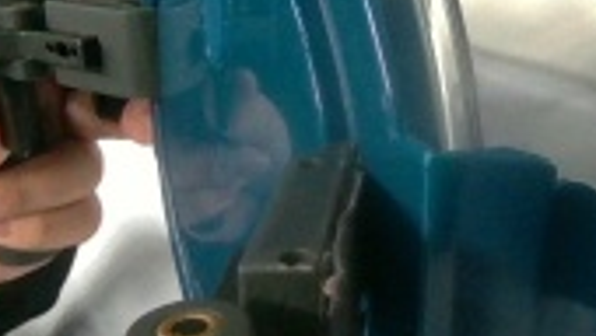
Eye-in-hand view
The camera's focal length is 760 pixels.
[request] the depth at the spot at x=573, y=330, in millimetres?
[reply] 96 millimetres
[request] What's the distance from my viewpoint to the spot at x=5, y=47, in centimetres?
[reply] 22.5 centimetres
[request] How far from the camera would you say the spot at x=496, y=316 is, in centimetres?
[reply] 8.6 centimetres
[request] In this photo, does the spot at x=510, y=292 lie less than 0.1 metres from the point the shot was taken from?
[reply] yes
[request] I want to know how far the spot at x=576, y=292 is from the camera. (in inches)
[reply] 3.7 inches
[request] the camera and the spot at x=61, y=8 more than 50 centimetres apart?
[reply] no
